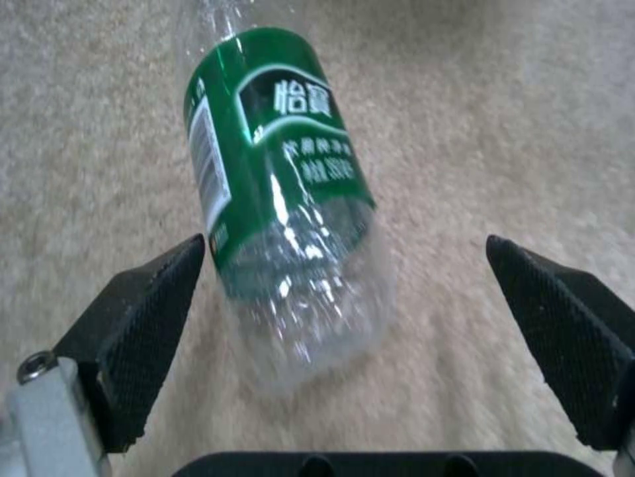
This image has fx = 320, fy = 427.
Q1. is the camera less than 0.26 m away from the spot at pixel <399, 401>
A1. yep

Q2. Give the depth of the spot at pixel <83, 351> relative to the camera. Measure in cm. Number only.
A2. 6.8

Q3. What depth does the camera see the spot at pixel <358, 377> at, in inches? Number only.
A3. 6.1

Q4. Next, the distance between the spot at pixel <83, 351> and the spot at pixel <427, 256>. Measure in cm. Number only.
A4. 15.4

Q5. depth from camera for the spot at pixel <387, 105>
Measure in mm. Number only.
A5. 192

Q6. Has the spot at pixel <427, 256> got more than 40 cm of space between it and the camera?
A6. nope

